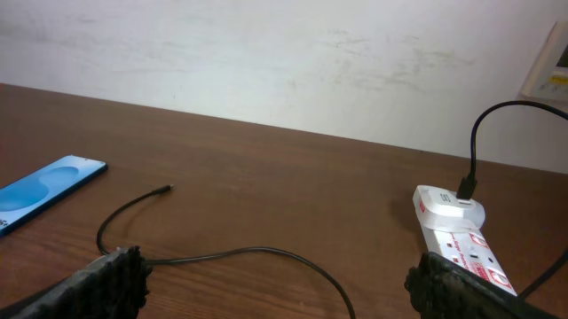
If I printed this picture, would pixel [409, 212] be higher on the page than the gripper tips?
Yes.
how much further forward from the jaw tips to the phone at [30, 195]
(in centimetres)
Around 22.9 cm forward.
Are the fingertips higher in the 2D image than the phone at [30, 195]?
No.
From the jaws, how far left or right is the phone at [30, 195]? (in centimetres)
From here, 31.3 cm left.
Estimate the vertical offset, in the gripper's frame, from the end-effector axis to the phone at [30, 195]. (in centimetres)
The gripper should go 11.8 cm down.
